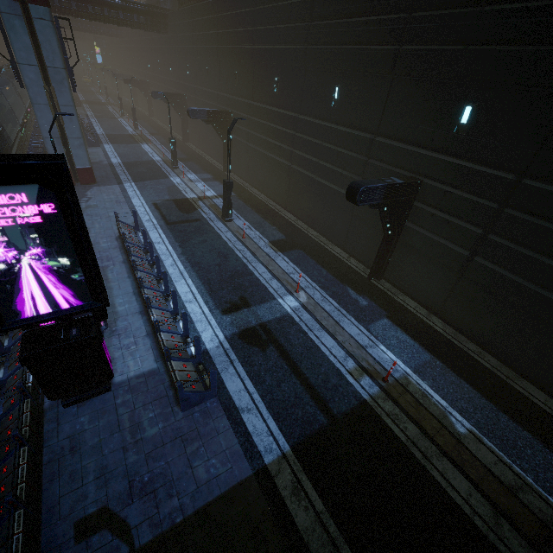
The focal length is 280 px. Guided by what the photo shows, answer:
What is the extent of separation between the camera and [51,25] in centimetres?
1459

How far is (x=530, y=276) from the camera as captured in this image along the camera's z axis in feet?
29.2

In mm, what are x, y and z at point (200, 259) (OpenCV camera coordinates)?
(-3718, -819, 13445)

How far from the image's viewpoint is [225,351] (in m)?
9.23

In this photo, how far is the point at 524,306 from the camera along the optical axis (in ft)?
30.2

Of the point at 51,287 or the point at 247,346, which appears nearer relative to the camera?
the point at 51,287

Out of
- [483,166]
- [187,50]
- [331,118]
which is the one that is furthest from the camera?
[187,50]

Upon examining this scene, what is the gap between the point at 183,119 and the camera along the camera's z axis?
32000 millimetres

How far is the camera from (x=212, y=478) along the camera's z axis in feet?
20.8

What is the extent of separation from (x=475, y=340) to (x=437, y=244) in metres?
4.15

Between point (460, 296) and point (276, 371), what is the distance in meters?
8.04

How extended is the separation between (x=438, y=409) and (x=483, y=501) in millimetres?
2254

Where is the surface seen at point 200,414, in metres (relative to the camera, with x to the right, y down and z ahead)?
(-2.04, 3.72, 7.46)

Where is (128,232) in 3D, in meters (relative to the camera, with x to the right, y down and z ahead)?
(-7.34, -2.20, 13.70)

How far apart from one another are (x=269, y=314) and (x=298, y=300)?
161cm

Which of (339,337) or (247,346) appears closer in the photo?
(247,346)

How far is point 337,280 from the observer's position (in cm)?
1338

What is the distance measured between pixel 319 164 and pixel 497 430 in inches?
548

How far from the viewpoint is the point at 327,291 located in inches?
494

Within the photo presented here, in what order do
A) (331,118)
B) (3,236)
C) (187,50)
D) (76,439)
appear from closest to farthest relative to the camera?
(3,236), (76,439), (331,118), (187,50)

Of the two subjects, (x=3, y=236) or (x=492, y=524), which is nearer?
(x=3, y=236)

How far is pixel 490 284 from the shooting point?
991 cm

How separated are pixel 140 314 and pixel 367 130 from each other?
1284cm
